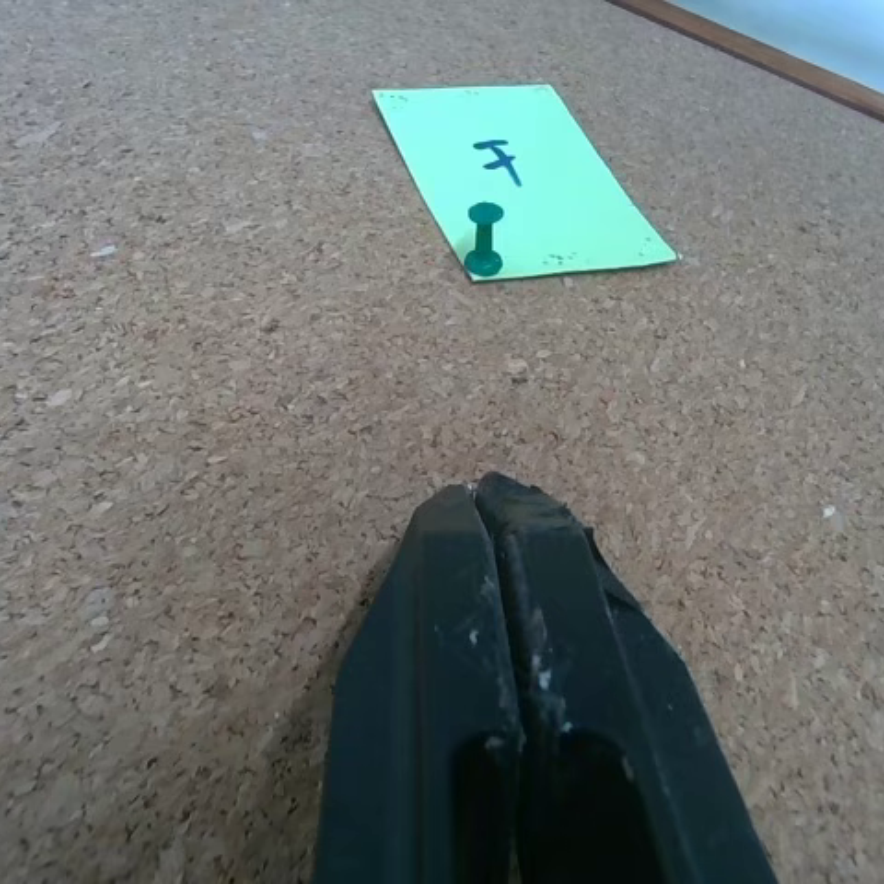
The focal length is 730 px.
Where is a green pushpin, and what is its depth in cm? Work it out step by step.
Location: (485, 242)
Opposite edges: (482, 275), (484, 203)
Span in the image = √((484 - 482)² + (275 - 203)²) = 72 px
Physical span ≈ 1.4 cm
Distance from the camera = focal length · physical span / span in the image = 730 · 1.4 / 72 = 14.2 cm
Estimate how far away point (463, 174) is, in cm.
16.7
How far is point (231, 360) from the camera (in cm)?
11.8
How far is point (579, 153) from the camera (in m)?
0.184
